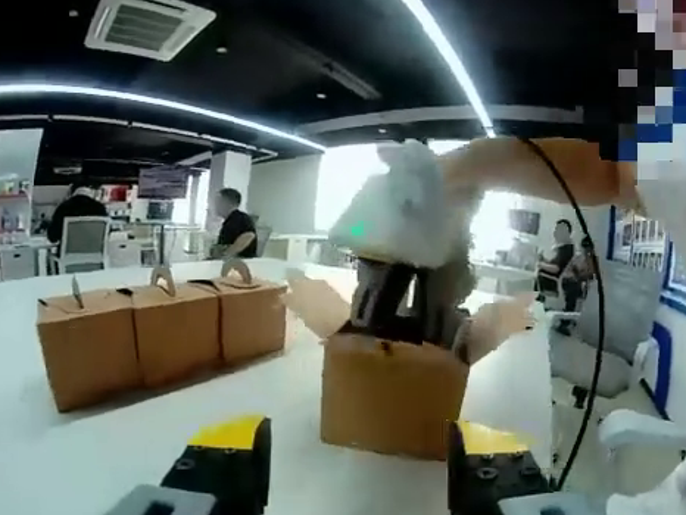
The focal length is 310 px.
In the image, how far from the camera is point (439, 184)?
173mm

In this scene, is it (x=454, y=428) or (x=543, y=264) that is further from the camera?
(x=543, y=264)

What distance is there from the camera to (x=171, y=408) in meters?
0.213

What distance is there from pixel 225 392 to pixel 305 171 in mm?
5355

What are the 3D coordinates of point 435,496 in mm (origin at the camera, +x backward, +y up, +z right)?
(-145, -148, 57)

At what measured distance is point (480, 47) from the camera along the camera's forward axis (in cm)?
220.2

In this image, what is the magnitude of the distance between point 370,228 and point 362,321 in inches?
3.83

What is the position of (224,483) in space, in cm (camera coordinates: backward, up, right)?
(-5.9, -5.6, -3.1)

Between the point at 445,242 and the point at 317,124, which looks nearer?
the point at 445,242

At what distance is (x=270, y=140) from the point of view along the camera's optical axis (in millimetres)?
5168

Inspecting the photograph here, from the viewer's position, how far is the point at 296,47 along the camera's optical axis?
254.2 cm

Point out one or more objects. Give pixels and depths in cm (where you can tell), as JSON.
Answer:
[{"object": "cable", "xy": [601, 328]}, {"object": "white table", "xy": [50, 461]}, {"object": "open brown paper box", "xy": [390, 396], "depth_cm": 18.6}]

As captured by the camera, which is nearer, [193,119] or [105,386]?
[105,386]

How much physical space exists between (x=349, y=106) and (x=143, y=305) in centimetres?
441.0

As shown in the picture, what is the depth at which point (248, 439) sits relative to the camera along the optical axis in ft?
0.269

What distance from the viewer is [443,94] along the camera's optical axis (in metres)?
3.413

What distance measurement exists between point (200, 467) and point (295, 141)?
5484 millimetres

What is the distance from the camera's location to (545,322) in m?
0.563
